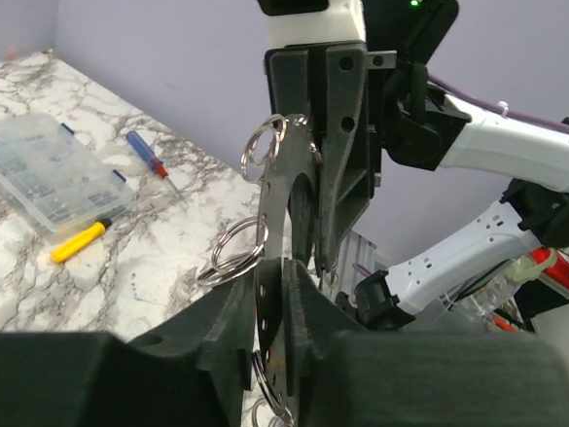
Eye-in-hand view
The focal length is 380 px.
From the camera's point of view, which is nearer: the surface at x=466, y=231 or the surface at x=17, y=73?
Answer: surface at x=466, y=231
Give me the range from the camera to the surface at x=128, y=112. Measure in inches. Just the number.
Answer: 31.1
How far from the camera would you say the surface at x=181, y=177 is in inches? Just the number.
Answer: 28.8
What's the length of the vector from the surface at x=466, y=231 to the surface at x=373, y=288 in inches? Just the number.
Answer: 6.1
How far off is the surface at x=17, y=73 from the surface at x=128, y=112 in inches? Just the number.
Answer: 7.8
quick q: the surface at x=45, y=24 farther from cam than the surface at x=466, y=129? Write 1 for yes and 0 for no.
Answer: 1
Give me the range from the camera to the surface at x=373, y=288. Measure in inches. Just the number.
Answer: 22.3
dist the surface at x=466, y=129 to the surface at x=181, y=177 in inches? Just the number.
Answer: 20.9
